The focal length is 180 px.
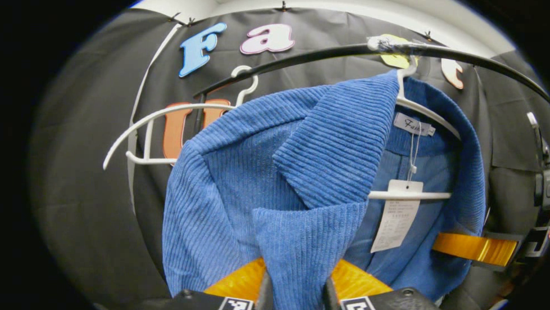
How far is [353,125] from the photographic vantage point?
9.4cm

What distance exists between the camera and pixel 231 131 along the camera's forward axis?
0.380 ft

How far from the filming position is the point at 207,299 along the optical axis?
5.2 cm

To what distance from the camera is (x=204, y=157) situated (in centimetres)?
11.9

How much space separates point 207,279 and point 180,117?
24.62 inches

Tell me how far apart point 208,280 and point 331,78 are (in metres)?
0.621

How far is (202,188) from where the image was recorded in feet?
0.382

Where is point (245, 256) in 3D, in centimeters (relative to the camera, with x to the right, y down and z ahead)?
(-2.4, 8.4, 11.3)

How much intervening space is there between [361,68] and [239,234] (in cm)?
64.0

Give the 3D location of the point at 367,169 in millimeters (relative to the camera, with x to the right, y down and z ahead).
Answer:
(50, 8, 88)

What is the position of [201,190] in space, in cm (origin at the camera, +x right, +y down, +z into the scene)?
(-5.2, 2.6, 11.6)

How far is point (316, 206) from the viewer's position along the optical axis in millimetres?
94

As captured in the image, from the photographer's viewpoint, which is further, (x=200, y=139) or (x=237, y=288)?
(x=200, y=139)

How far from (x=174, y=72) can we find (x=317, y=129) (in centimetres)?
76.2

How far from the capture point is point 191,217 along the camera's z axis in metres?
0.113

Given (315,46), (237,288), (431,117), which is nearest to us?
(237,288)

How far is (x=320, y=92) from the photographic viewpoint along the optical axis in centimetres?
11.2

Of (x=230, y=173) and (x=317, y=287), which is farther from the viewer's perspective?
(x=230, y=173)

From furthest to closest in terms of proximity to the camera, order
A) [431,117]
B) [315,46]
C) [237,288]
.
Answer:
1. [315,46]
2. [431,117]
3. [237,288]

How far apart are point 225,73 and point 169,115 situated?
0.269m

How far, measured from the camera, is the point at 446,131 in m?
0.107

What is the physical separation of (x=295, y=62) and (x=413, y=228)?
0.786 ft

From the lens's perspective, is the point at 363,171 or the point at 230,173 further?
the point at 230,173
